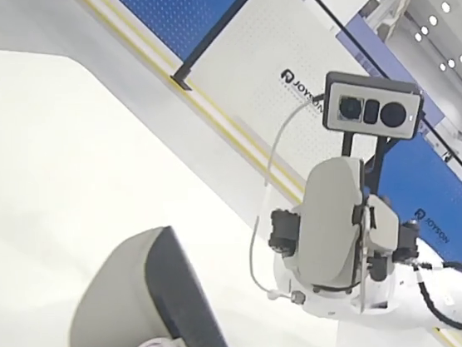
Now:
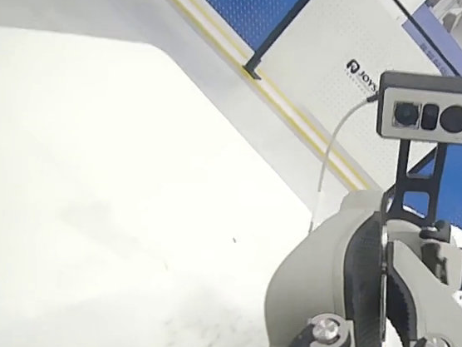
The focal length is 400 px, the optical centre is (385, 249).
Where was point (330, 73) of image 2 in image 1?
[264, 83]
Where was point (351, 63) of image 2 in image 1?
[285, 73]
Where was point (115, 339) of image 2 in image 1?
out of view
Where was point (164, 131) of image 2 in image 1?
[86, 146]
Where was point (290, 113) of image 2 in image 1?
[225, 124]
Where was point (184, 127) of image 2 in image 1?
[107, 142]
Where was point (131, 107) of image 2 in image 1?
[48, 123]
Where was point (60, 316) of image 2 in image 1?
out of view
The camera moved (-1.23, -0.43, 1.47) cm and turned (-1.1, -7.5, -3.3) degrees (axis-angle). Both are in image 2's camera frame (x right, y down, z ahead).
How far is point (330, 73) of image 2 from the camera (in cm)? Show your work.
In image 1: (264, 83)
Lens distortion: small
Corrected for the turn = (264, 83) rotated by (1.1, 7.5, 3.3) degrees = (328, 74)
Shift in x = 328 - 330 = -2 px, too small to triangulate
Depth by eye ~ 293.3 cm
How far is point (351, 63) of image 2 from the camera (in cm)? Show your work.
In image 1: (285, 73)
Lens distortion: small
Corrected for the turn = (285, 73) rotated by (1.1, 7.5, 3.3) degrees = (349, 64)
Shift in x = 349 - 351 = -2 px, too small to triangulate
Depth by eye ~ 288.1 cm
